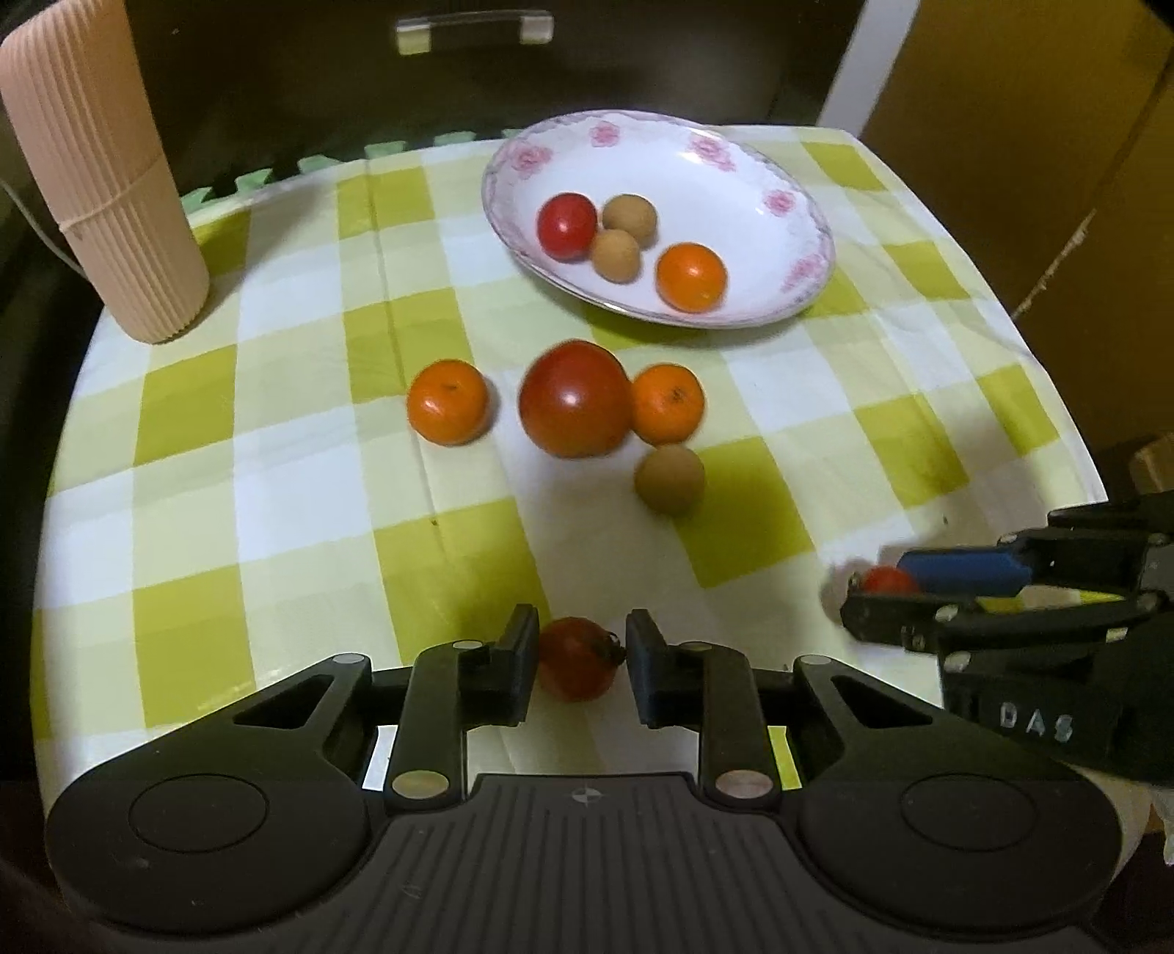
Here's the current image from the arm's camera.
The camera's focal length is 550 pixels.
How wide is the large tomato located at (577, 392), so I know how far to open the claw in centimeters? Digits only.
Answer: 4.1
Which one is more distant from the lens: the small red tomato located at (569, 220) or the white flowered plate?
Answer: white flowered plate
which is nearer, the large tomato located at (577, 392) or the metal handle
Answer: large tomato
